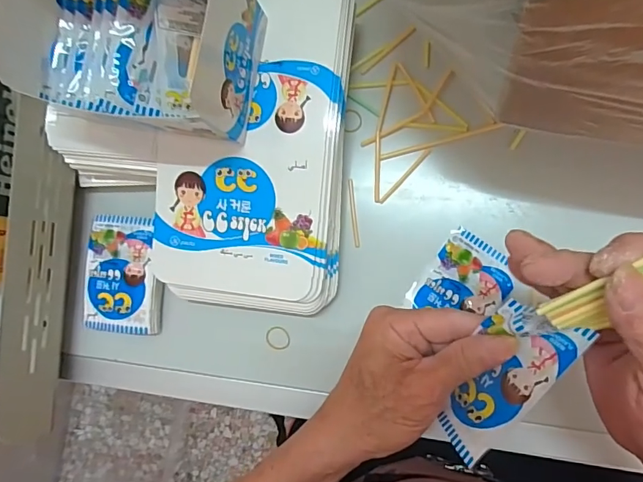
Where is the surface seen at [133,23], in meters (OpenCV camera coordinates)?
(-0.129, -0.150, 0.331)

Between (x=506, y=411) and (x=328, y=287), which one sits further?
(x=328, y=287)

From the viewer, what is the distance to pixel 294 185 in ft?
1.175

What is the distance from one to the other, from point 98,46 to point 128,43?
25 millimetres

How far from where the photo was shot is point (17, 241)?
0.383 metres

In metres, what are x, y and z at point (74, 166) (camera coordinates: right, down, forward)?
(-0.215, -0.064, 0.419)

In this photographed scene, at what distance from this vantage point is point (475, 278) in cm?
37.1

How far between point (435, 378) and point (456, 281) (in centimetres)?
13.3

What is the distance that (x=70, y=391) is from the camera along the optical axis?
1114 millimetres

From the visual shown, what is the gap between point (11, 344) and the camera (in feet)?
1.254

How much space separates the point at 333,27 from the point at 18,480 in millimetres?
1165

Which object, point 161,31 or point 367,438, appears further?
point 161,31

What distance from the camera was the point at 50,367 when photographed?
1.357 ft

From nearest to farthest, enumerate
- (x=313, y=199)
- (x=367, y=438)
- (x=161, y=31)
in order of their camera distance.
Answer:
(x=367, y=438), (x=161, y=31), (x=313, y=199)

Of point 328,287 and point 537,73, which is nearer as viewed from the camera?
point 537,73

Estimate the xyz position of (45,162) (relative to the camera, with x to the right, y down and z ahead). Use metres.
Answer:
(-0.227, -0.065, 0.399)

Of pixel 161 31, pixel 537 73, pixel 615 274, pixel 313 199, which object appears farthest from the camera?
pixel 313 199

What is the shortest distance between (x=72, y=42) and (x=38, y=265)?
18.0 cm

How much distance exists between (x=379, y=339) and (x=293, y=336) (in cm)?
25.7

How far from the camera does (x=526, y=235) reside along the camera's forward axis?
0.234 meters

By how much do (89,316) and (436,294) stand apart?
308 mm

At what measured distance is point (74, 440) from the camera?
1.123 m

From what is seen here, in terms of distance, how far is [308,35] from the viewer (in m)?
0.358
